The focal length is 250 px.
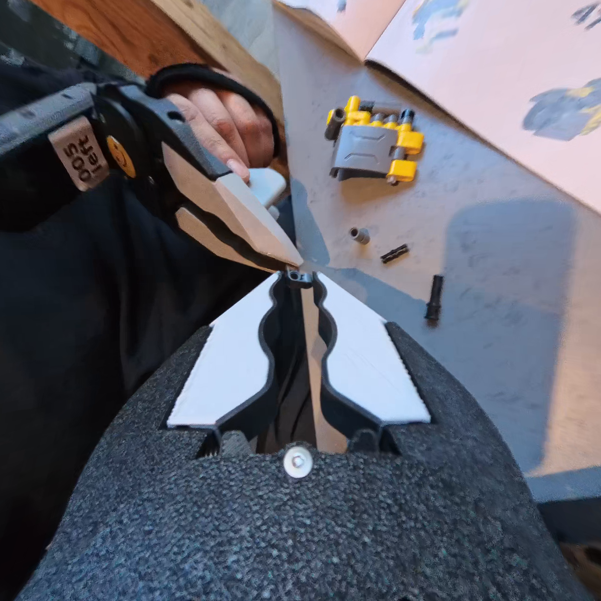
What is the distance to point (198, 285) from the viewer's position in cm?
24.9

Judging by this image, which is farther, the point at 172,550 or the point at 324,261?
the point at 324,261

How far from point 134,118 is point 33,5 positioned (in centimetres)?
396.7

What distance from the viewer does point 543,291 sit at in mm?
112

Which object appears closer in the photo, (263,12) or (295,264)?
(295,264)

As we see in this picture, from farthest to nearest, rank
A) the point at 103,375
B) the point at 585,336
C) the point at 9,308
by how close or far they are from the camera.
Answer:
the point at 103,375 > the point at 9,308 > the point at 585,336

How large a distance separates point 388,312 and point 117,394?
227mm

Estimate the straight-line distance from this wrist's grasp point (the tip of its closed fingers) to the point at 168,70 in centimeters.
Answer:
15.4

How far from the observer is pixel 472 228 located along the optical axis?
12.9cm

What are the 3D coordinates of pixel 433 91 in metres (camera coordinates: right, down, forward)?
(0.072, -0.112, 0.136)

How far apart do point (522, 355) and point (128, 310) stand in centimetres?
27.1

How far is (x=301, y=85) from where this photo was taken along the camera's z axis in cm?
20.9

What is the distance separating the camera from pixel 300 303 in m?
0.33

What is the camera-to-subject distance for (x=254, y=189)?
16.0 cm

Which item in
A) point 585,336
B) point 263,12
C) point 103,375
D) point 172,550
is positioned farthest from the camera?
point 263,12

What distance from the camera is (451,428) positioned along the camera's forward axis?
6.2cm

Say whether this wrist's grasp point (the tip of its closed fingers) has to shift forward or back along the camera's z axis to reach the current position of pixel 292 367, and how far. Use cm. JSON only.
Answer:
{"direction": "forward", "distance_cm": 15.1}

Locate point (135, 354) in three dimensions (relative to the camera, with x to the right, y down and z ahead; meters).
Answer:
(-0.143, 0.047, 0.217)

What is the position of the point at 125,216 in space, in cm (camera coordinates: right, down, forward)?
(-17.0, -8.2, 24.5)

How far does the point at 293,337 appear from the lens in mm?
306

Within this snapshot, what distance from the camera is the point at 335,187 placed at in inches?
7.18

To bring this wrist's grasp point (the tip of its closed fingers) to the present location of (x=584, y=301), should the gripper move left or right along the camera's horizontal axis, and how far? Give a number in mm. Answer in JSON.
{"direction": "right", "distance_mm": 117}

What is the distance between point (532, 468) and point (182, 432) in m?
0.14

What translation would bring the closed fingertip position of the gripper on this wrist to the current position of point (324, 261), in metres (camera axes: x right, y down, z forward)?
(0.018, -0.014, 0.031)

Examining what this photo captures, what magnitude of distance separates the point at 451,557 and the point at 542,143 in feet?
0.52

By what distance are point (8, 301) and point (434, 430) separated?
263mm
